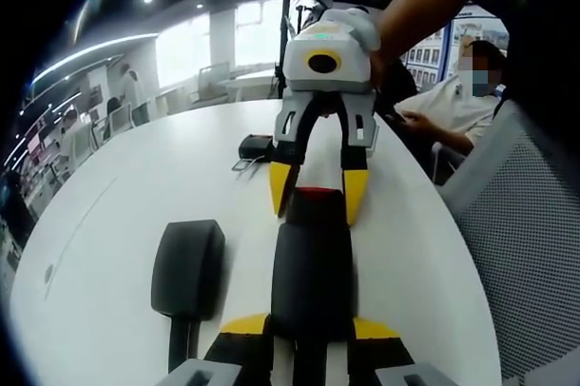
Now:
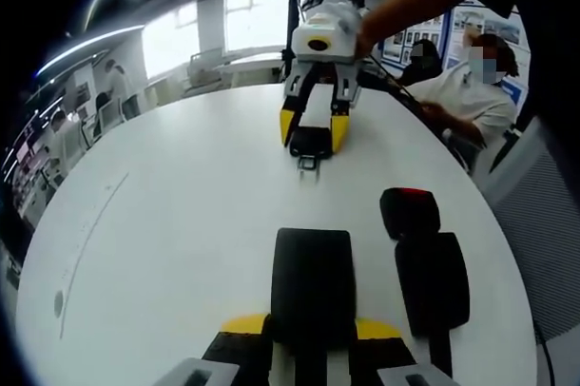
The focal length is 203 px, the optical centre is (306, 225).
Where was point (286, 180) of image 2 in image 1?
[221, 183]
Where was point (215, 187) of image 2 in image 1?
[169, 189]
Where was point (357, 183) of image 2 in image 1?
hidden
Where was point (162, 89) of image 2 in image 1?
[172, 99]
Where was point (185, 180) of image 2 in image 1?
[152, 182]
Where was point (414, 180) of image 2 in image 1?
hidden
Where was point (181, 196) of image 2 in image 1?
[145, 195]
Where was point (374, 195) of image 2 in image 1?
hidden
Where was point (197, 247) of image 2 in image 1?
[141, 233]
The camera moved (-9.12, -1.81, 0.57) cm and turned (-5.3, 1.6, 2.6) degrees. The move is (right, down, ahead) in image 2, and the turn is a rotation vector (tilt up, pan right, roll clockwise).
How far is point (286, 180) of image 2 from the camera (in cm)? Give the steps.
Match in image 1: (221, 183)
Lens distortion: too large to triangulate
Depth by eye ~ 21.5 cm
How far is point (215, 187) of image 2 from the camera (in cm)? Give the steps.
Match in image 1: (169, 189)
Lens distortion: too large to triangulate
Depth by eye ~ 20.8 cm
